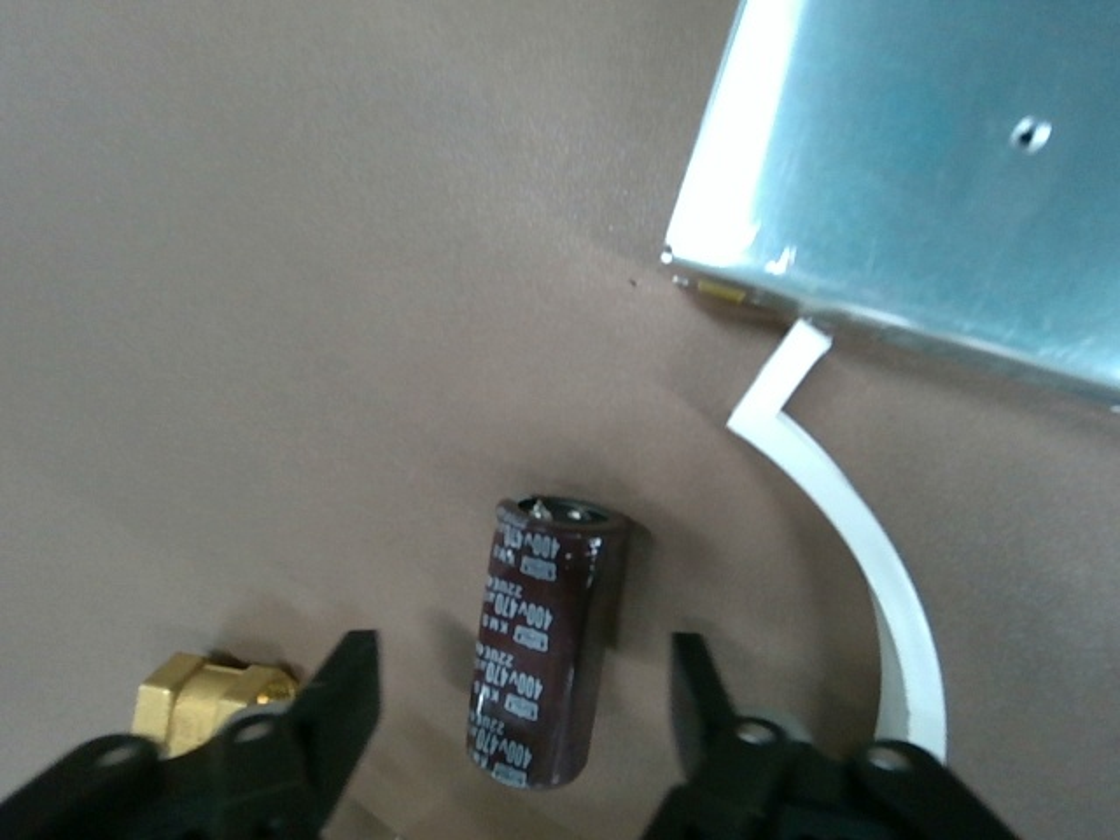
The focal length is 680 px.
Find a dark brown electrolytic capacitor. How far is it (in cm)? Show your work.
Position in the image: (553, 581)
Opposite edges: (521, 786), (566, 499)
Size in the image = √((566 - 521)² + (786 - 499)²) = 291 px
Actual size ≈ 6.6 cm
Depth = focal length · actual size / size in the image = 680 · 6.6 / 291 = 15.4 cm
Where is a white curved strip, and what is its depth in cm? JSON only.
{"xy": [912, 692], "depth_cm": 13.5}
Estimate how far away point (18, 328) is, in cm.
20.3
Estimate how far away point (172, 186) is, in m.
0.19
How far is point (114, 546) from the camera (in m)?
0.20
